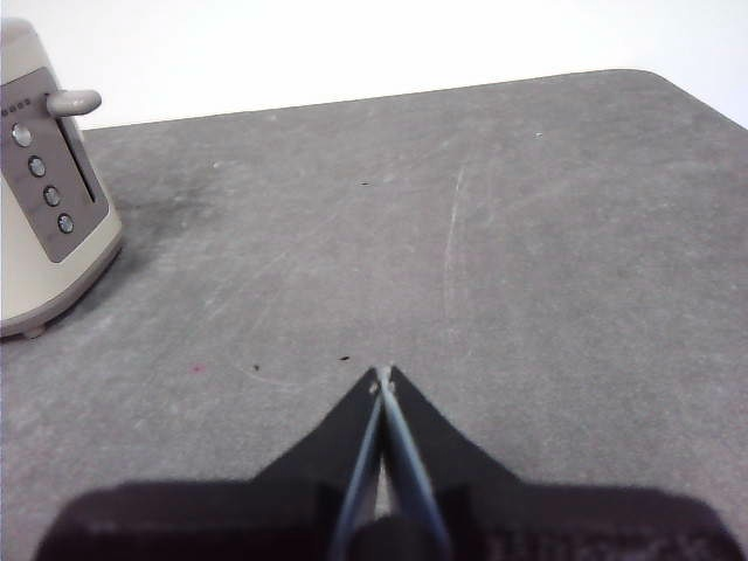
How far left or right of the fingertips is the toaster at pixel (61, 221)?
0.216 metres left
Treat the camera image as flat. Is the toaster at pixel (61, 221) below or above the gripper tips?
above
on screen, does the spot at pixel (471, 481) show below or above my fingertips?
below
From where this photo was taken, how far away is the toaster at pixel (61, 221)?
0.355 metres
